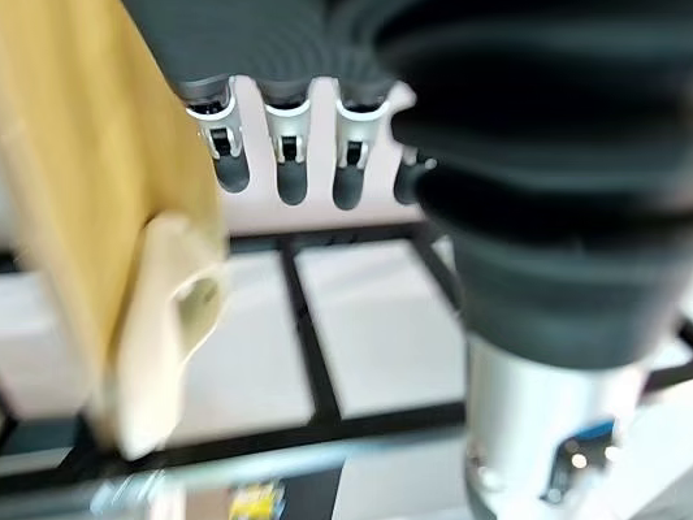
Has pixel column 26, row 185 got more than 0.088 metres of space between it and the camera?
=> Yes.
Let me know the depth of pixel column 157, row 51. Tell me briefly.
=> Close to 0.073 metres.
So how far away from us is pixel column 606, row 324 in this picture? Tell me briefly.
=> About 0.063 metres.
